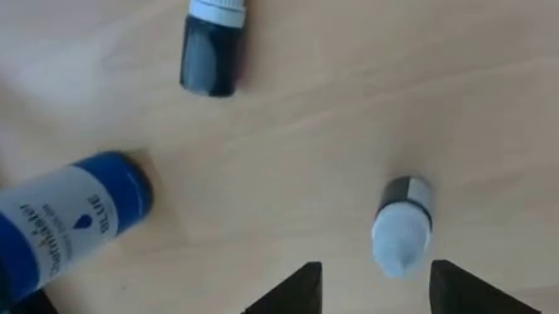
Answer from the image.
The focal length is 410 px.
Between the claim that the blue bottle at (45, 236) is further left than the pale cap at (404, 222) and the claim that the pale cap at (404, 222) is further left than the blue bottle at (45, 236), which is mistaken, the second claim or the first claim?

The second claim

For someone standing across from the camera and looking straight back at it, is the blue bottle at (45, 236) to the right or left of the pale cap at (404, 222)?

Right

